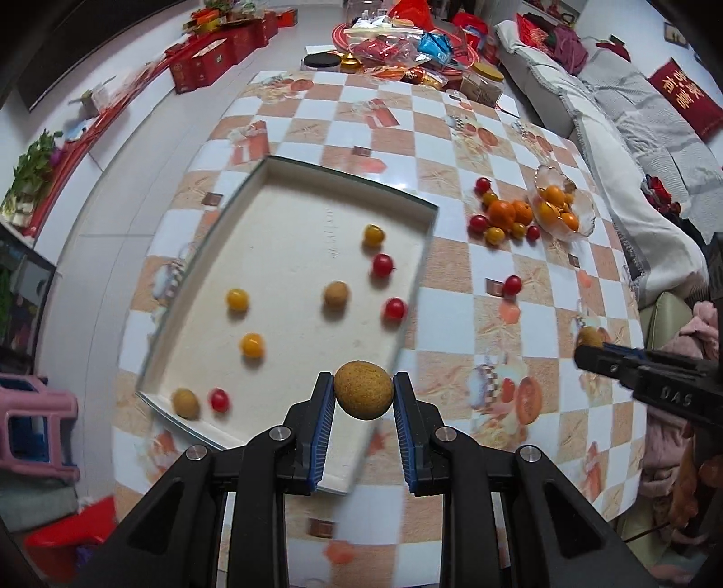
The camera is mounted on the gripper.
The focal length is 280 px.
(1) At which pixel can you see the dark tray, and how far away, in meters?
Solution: No dark tray in view, so I can't say.
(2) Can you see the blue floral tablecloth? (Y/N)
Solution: N
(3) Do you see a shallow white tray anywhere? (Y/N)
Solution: Y
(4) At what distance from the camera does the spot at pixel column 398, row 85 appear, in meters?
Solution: Approximately 0.418 meters
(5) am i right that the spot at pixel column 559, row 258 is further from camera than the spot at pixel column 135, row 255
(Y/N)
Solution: N
